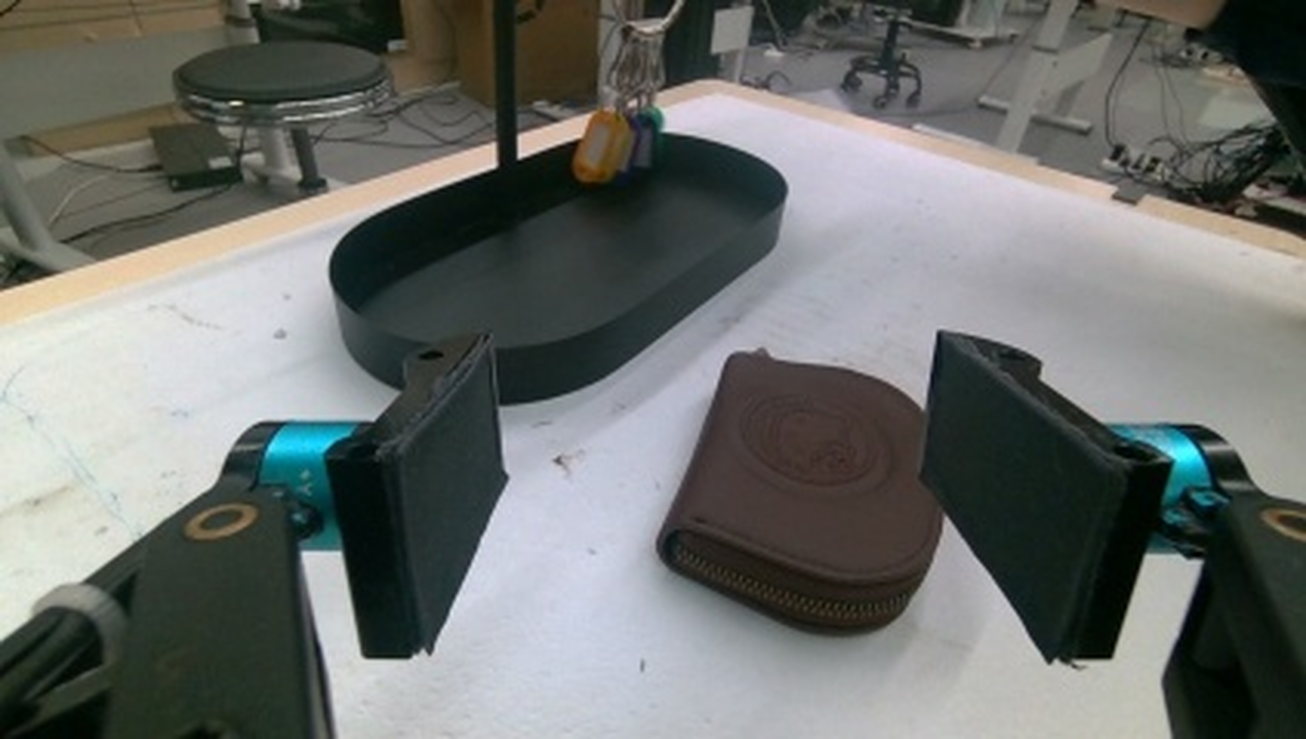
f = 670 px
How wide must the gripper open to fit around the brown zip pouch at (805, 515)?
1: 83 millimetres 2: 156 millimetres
1
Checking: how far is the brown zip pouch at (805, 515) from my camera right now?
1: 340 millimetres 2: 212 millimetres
2
